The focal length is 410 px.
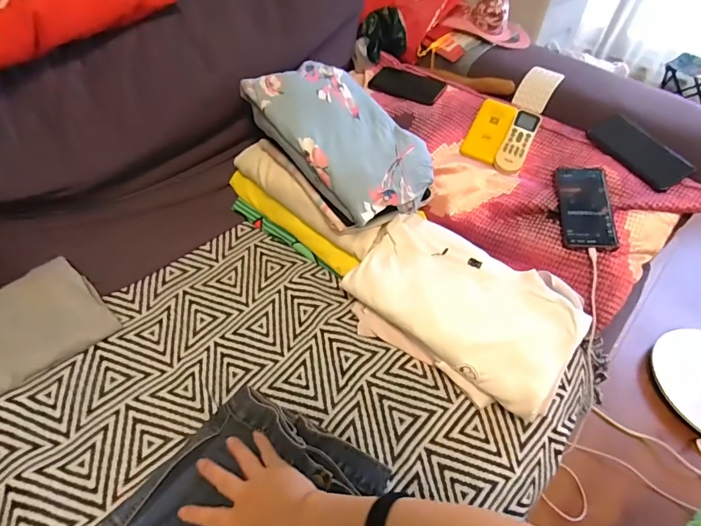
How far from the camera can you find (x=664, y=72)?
2148 mm

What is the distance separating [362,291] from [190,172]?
0.39 m

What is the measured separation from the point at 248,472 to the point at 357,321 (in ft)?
0.84

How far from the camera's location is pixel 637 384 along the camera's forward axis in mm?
1083

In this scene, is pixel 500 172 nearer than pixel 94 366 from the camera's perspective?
No

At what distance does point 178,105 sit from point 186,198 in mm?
157

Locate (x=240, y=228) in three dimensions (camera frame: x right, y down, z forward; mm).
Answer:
(-210, -66, 786)

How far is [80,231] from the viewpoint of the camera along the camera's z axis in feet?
2.13

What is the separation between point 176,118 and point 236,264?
26.9 cm

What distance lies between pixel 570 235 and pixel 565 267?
5.4 centimetres

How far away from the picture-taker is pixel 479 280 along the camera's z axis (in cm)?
58.9

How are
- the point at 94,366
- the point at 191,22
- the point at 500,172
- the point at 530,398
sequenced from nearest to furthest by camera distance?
the point at 530,398, the point at 94,366, the point at 191,22, the point at 500,172

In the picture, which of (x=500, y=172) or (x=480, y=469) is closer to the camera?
(x=480, y=469)

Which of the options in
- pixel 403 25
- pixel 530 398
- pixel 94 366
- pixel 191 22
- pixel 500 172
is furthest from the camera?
pixel 403 25

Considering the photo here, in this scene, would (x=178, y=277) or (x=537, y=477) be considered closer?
(x=537, y=477)

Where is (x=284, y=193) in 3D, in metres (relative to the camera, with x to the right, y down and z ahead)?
(-0.115, -0.120, 0.715)

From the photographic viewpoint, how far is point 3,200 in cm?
58.0

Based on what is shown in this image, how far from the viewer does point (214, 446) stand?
534 millimetres

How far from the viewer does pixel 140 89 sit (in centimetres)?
65.5

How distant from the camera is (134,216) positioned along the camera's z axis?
689 mm

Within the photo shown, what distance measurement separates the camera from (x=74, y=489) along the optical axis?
1.632ft

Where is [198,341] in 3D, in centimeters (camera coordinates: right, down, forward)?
(-23.6, 12.2, 64.1)

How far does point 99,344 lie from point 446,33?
92.3cm
